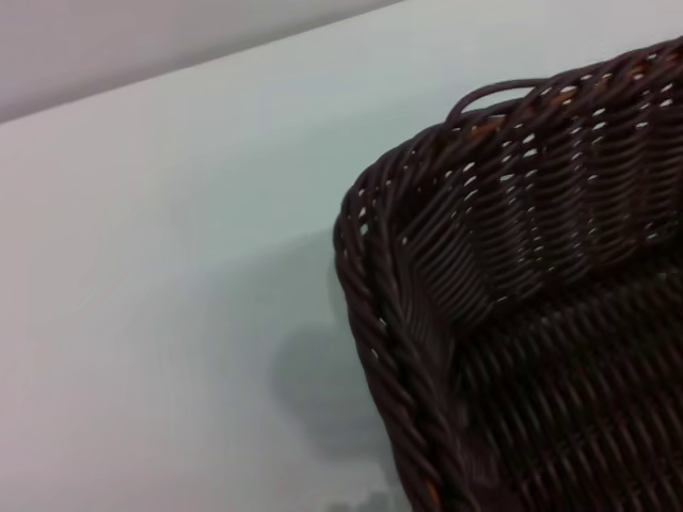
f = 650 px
### What's the 3D distance the brown basket at column 512, row 320 to the spot at pixel column 203, row 265? Use centimetres.
17.2

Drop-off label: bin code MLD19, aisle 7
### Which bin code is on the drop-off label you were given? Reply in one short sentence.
The bin code is MLD19.

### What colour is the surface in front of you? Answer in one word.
White

### How far does the spot at pixel column 20, row 432 lie from the point of view of this shot? Use centimetres.
32.6

### Quick one: depth of the brown basket at column 512, row 320? Use centimetres.
32.3

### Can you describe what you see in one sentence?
A dark brown woven basket, only partly in view, sits on a plain white surface.

### In this image, which is closer: the spot at pixel column 431, row 90 or the spot at pixel column 184, row 433?
spot at pixel column 184, row 433

